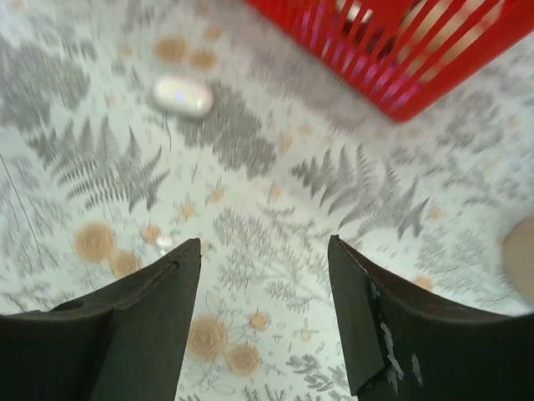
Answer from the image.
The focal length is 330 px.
Q: lateral offset of the earbud at (165,241) from the end effector's fingertips. -> 0.103 m left
Along the approach direction, how far must the gripper still advance to reach the earbud at (165,241)? -> approximately 0.103 m
